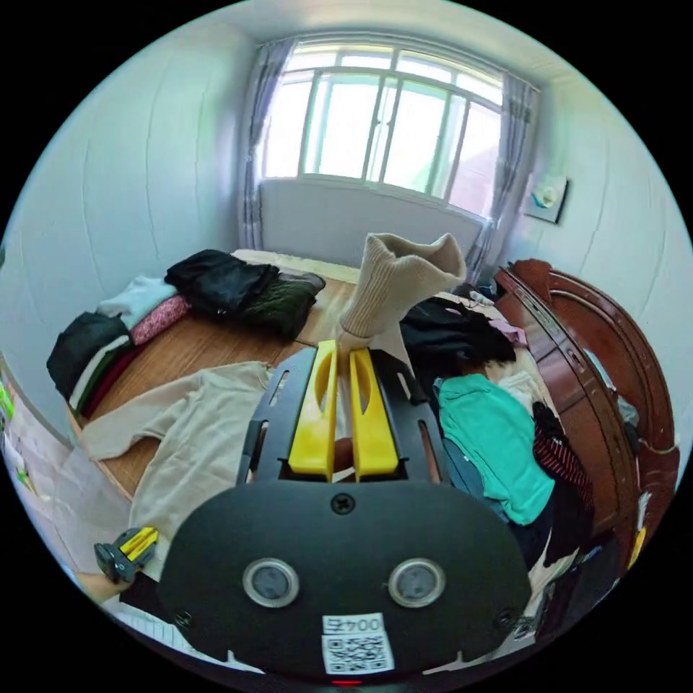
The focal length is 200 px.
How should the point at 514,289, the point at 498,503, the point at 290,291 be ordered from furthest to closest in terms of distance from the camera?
the point at 514,289
the point at 290,291
the point at 498,503

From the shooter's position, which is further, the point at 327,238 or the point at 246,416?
the point at 327,238

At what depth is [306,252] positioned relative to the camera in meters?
2.359

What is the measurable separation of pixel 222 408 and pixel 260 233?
2559mm

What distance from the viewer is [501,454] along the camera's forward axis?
54.7cm

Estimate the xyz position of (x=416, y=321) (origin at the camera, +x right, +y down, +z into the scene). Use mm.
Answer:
(328, -143, 921)

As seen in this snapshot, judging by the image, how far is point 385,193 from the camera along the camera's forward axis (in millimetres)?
1830

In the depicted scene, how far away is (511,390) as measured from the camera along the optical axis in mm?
738

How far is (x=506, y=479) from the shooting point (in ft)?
1.524

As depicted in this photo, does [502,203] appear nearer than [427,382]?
No

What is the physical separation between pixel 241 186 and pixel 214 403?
267.0 centimetres

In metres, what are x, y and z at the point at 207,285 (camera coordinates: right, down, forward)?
(-0.690, -0.327, 0.828)

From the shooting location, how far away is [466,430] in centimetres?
64.3

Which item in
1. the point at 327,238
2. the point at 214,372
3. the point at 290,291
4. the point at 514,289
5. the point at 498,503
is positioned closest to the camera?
the point at 498,503

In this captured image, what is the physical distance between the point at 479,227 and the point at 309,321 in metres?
2.313

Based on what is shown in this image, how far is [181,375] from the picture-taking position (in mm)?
623

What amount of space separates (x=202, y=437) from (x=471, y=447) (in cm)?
87.8

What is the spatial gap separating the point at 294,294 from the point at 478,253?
2227 millimetres

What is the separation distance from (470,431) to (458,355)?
1.267ft

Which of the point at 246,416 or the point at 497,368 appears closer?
the point at 246,416

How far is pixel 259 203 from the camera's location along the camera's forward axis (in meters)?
2.011

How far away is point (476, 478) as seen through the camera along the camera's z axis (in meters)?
0.508

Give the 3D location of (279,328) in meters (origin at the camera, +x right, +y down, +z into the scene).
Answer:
(-0.299, -0.101, 0.854)
